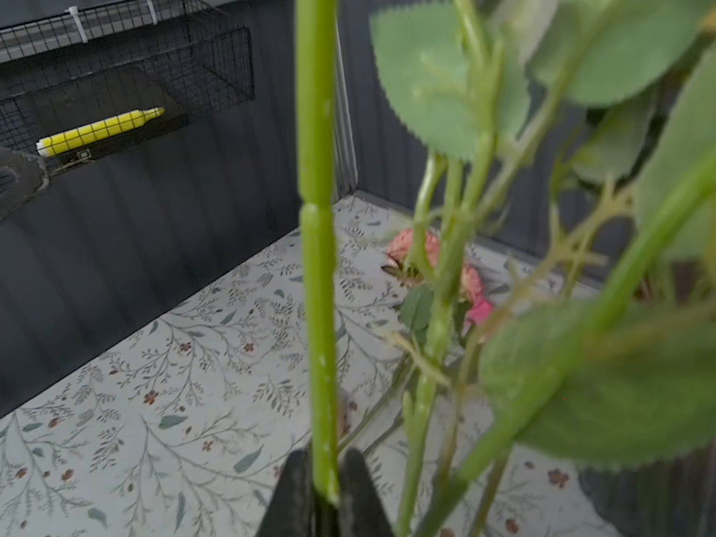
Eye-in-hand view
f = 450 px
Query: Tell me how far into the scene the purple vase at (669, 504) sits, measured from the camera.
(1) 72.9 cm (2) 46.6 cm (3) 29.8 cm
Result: (3)
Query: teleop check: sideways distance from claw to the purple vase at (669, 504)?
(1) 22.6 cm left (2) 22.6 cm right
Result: (2)
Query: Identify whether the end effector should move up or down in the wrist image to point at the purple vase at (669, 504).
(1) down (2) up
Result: (1)
